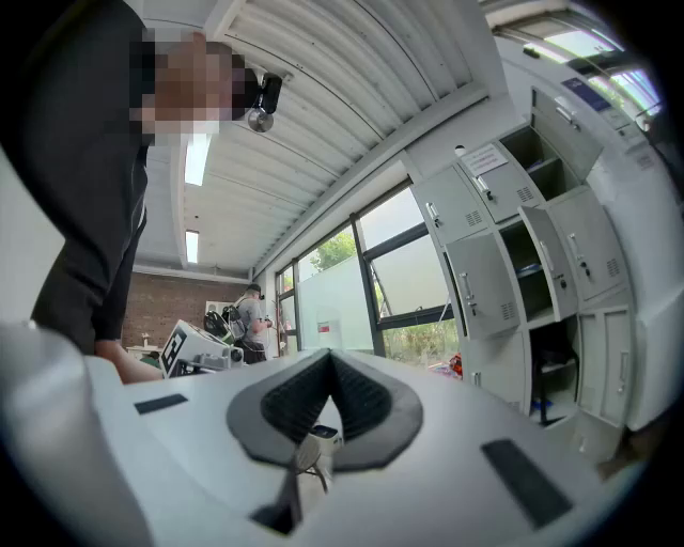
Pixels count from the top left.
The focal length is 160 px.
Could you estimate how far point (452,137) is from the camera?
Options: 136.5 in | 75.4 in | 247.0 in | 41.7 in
41.7 in
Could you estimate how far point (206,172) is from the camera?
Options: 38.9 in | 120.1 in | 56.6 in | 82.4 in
56.6 in
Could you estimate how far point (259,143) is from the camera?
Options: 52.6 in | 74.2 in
52.6 in
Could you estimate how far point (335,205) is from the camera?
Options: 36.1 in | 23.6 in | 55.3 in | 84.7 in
84.7 in
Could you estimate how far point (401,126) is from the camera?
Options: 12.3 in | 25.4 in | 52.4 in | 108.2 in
52.4 in
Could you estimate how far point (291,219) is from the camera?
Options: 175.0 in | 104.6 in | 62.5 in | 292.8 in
104.6 in
